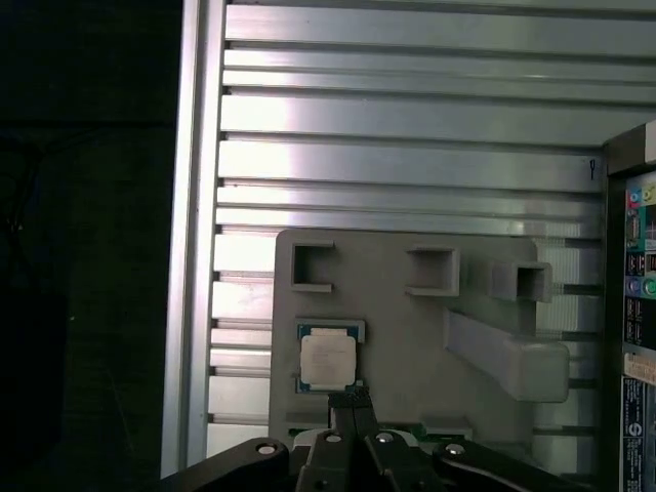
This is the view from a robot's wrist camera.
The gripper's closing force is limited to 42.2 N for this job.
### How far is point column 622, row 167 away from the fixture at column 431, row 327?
approximately 194 millimeters

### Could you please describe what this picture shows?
A gripper reaches over a grey fixture plate holding a square, silver-topped computer chip, on a ridged metal surface with a panel of colourful ports at the right edge.

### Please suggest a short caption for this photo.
Gripper above a processor chip on a grey fixture

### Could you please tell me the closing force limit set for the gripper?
42.2 N

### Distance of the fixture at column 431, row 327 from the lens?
approximately 336 millimeters

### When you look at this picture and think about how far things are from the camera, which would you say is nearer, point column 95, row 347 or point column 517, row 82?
point column 517, row 82

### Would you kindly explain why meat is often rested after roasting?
Resting helps the meat keep more of its juices when it is sliced.

